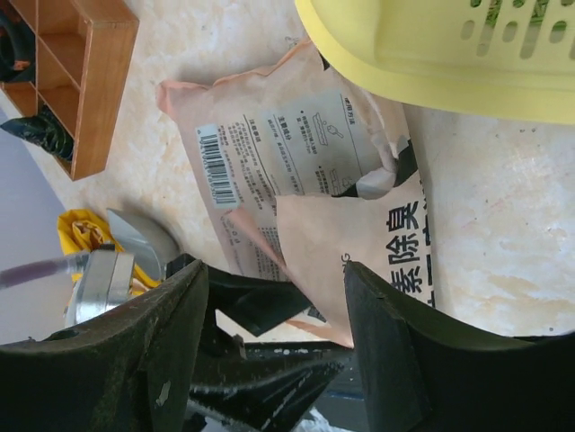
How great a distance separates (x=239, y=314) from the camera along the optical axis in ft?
0.913

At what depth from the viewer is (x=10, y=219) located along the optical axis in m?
0.705

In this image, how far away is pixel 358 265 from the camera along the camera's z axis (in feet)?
0.446

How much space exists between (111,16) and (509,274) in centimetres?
40.4

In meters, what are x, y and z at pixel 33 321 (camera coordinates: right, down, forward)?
(-0.502, 0.203, 0.688)

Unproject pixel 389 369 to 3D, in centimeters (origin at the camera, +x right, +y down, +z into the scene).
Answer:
(2.6, 3.9, 9.0)

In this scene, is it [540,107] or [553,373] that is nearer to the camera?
[553,373]

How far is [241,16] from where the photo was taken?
0.278 metres

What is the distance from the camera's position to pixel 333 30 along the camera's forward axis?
0.145 metres

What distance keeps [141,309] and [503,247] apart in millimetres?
232

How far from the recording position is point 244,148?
276mm

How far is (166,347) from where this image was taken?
0.304 ft

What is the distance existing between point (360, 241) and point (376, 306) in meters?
0.156

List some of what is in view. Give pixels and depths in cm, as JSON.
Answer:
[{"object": "brown wooden tray", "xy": [103, 90], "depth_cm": 39.3}, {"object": "litter box", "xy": [422, 63], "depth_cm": 13.3}]

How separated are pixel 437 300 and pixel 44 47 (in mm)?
489

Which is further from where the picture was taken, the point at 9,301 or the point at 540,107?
the point at 9,301

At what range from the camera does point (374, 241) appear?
9.96 inches

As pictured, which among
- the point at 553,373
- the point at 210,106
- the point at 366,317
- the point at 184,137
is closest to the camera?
the point at 553,373
